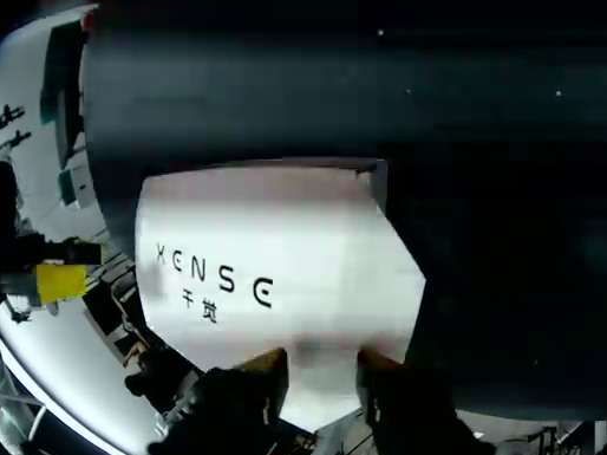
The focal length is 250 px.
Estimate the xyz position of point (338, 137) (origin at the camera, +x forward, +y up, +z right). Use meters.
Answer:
(0.133, 0.051, 0.019)

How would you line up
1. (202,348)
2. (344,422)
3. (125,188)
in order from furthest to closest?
(344,422) > (125,188) > (202,348)

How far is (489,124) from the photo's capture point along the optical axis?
0.282 ft

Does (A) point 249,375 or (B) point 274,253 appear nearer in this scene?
(A) point 249,375

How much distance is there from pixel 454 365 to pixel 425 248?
10.6cm

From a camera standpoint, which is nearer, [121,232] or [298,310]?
[298,310]

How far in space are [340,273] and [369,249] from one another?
1.5 cm

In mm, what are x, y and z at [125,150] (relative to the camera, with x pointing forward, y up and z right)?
(289, 123, -266)

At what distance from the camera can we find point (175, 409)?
2.355 metres

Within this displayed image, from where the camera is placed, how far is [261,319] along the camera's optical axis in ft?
0.385

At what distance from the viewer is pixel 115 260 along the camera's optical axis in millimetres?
1443

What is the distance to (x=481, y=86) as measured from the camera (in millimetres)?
81

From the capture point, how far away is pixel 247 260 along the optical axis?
0.396 ft

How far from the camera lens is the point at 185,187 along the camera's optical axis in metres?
0.163

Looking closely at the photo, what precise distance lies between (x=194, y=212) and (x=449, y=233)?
0.517ft

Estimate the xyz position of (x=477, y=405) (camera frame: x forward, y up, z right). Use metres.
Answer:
(0.141, -0.162, 0.162)

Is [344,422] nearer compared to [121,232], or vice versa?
[121,232]

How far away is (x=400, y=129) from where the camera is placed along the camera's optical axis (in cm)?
11.2

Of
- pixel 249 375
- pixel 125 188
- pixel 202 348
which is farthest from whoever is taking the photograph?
pixel 125 188

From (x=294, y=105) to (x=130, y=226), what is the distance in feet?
1.341

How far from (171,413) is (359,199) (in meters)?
3.712

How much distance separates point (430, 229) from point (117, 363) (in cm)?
389.8

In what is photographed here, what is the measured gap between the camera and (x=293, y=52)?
4.85 inches
